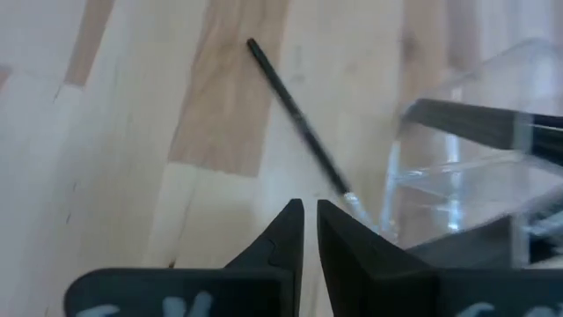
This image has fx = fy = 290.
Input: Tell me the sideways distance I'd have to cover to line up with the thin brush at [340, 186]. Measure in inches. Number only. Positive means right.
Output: 0.9
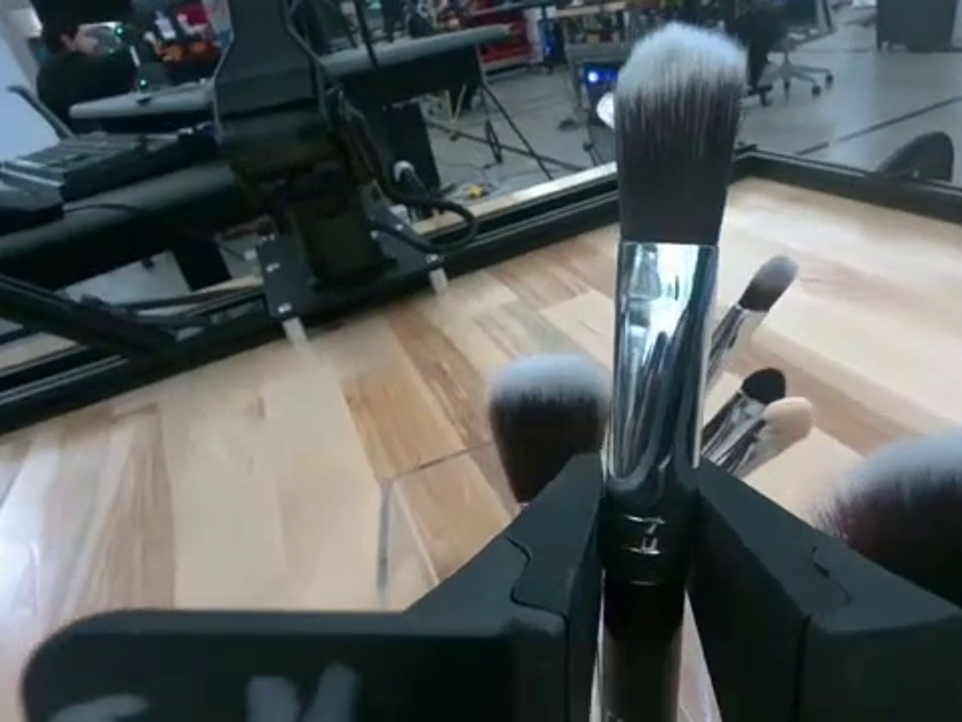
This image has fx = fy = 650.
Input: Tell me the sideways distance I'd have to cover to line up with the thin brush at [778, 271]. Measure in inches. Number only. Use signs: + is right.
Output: 1.0
